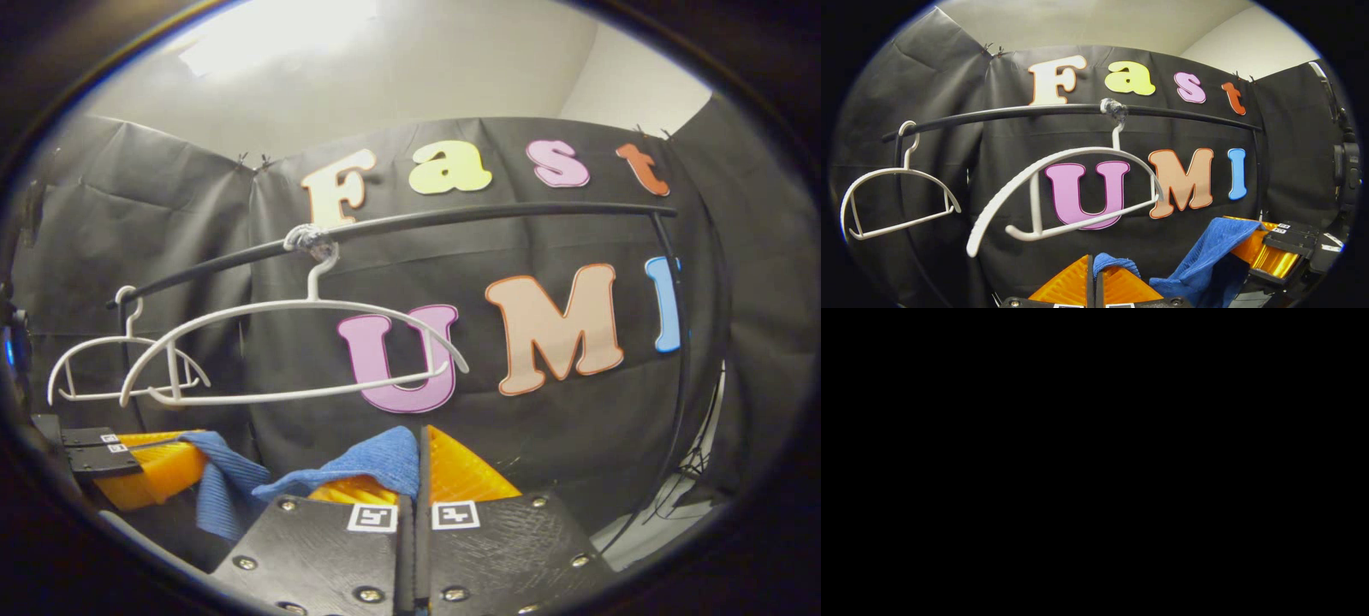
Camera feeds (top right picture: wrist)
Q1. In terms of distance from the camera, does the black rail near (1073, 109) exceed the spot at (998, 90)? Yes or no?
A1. no

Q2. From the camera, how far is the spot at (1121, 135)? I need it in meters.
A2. about 0.659m

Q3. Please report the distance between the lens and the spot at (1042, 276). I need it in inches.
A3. about 20.8in

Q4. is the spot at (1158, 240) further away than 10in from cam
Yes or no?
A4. yes

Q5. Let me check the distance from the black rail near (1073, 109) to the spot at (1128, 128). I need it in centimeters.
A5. about 45.4cm

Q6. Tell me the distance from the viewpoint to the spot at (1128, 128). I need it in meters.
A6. about 0.669m

